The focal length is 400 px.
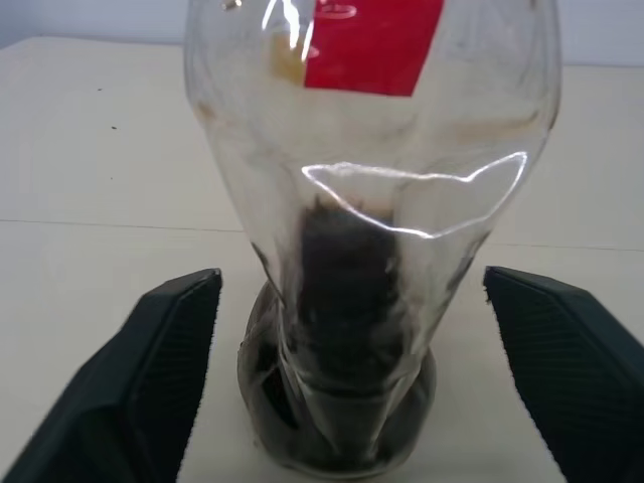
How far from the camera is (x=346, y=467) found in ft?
0.296

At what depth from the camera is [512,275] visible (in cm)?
9.0

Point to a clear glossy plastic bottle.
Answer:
[373, 201]

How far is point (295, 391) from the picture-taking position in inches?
3.29

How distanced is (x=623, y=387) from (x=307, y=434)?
0.198 feet

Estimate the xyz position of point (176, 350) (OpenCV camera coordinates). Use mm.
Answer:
(-27, 20, 71)

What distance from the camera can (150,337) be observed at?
65mm

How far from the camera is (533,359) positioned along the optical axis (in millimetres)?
80

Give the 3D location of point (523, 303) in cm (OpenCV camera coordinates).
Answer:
(4.3, 1.3, 8.4)

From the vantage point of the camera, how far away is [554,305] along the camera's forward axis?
0.074 meters

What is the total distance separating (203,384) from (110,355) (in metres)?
0.026

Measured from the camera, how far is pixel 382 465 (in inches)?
3.62

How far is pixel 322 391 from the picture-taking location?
75mm
